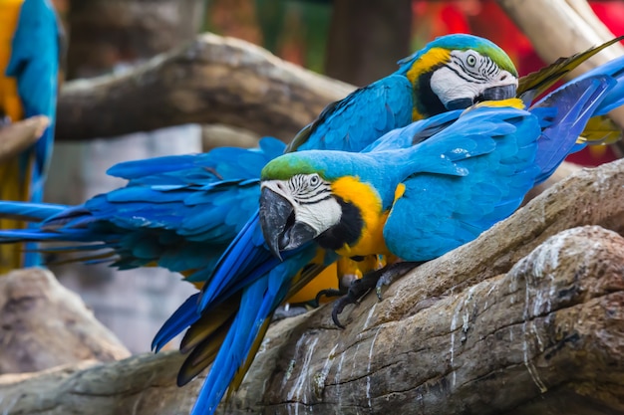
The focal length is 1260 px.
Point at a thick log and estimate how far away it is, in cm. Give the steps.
Position in the image: (197, 94)
Edges: (58, 103), (353, 88)
Size in pixels = sqrt((353 - 58)^2 + (103 - 88)^2) = 295 px
Real size: about 50.0 cm
Distance from the camera = focal length * real size / size in pixels = 1260 * 50.0 / 295 = 213.6 cm
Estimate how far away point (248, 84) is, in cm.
208.7
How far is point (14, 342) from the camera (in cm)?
183.0
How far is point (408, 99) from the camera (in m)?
1.52
